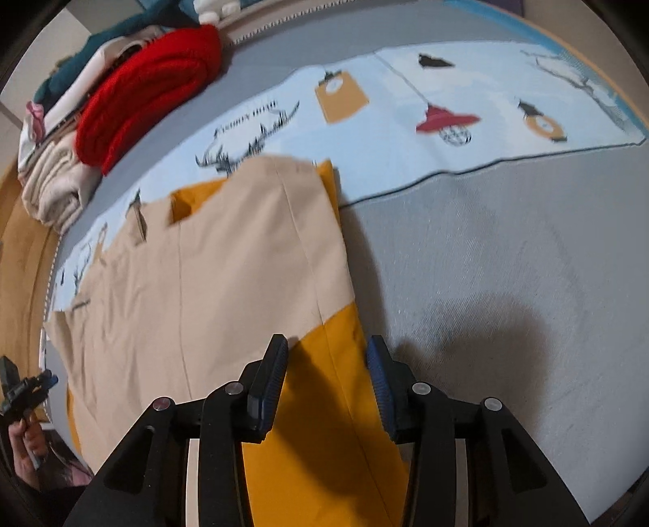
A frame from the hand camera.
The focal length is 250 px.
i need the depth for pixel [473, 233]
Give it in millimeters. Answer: 159mm from the camera.
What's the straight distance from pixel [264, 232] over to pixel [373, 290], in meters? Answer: It's about 0.087m.
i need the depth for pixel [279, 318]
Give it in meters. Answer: Depth: 0.153m.
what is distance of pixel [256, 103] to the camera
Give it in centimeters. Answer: That's 32.7cm.
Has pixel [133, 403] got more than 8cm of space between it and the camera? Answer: Yes
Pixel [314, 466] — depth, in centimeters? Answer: Pixel [314, 466] sits about 11.1cm away.
